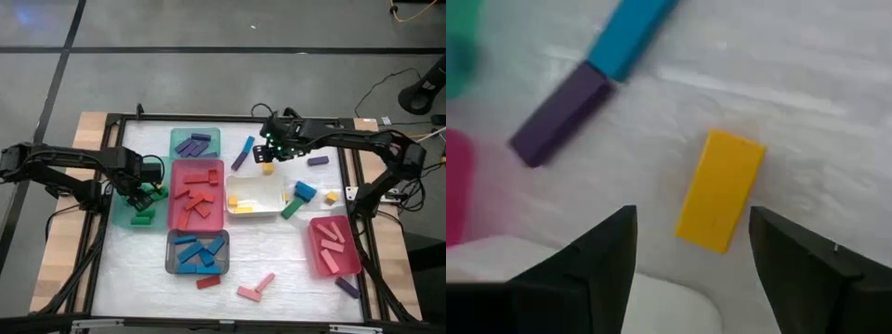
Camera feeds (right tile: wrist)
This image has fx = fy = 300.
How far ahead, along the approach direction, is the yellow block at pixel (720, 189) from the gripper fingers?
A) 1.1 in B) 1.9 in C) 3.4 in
B
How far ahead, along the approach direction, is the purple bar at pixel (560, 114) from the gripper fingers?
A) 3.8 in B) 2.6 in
A
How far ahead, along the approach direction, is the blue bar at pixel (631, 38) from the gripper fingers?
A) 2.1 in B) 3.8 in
B
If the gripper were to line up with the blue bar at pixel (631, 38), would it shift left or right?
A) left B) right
A
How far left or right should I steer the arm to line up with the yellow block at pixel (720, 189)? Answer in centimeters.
1.8 cm to the right
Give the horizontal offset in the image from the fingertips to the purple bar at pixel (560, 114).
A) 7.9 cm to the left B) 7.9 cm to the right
A
